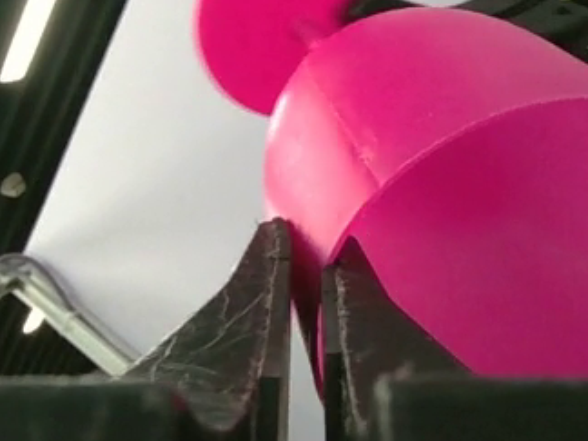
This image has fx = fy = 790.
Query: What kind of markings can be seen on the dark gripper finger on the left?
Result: It has thin, pale, scratch-like lines across its dark surface.
Query: Given the spot at 498,204 and the surface at 436,60, return the one farther from the camera. Reply in plain English.
Result: The more distant is the spot at 498,204.
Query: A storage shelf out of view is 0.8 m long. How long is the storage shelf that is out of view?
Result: 0.8 m
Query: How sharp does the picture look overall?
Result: The picture looks soft and somewhat blurry, without crisp fine detail.
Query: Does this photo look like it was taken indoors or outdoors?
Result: Indoors
Query: Which is farther out, the surface at 302,118 or the surface at 97,303? Reply in plain English.
Result: The surface at 97,303 is more distant.
Query: depth from camera for the surface at 365,129
Reply in plain English.
Result: The depth is 12.9cm.
